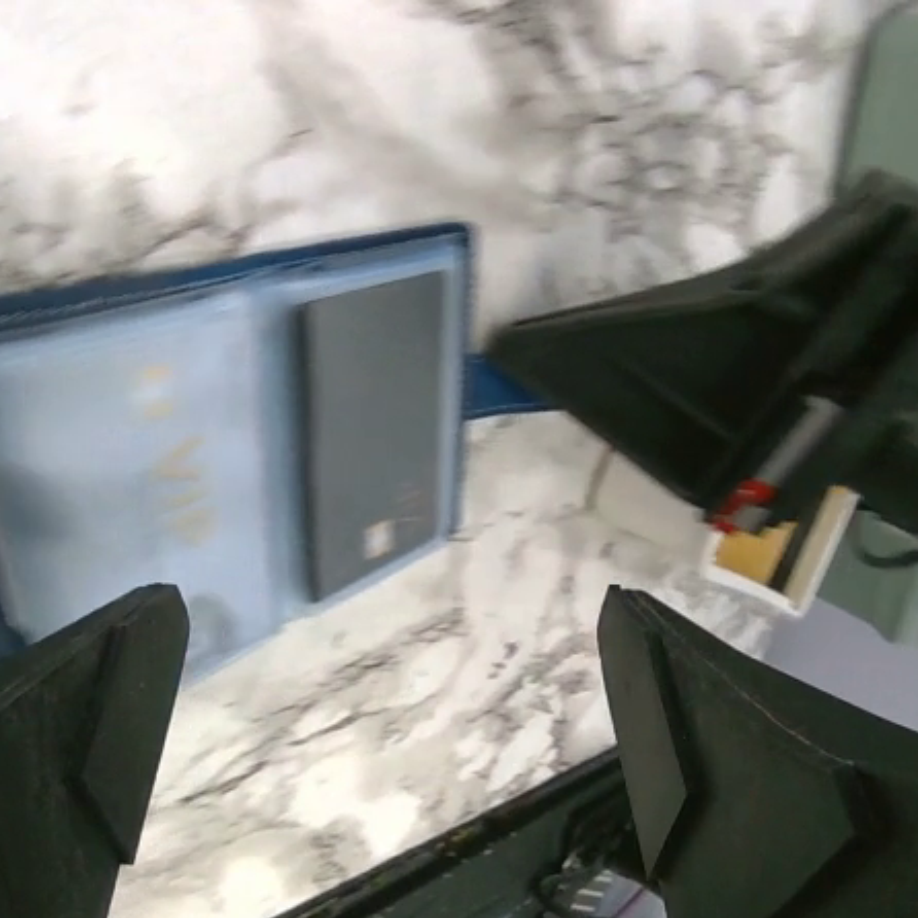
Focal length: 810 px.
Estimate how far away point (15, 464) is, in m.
0.15
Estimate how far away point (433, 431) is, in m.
0.24
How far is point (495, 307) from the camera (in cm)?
26.4
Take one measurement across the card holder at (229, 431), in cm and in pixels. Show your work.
Real span ≈ 9.6 cm
Opposite edges: (188, 271), (249, 645)
Span in pixels = sqrt((249 - 188)^2 + (645 - 271)^2) = 379 px
